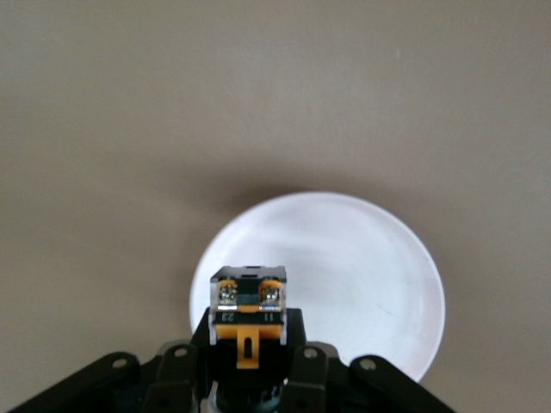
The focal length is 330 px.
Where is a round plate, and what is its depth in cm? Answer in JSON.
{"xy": [362, 267], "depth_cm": 24.9}
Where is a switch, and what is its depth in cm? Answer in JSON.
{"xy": [249, 316], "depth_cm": 12.0}
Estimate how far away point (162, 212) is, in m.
0.259
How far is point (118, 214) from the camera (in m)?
0.262
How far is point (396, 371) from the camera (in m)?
0.107
